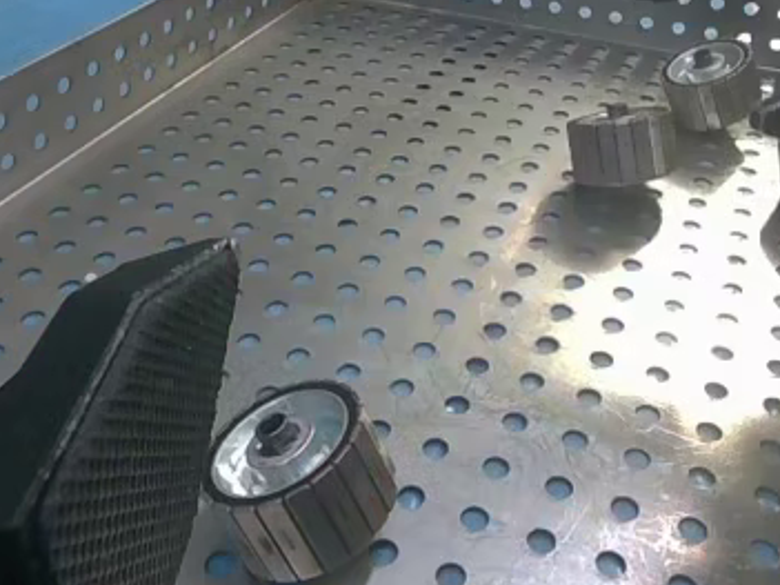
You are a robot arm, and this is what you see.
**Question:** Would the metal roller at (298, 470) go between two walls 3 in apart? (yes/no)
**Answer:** Yes

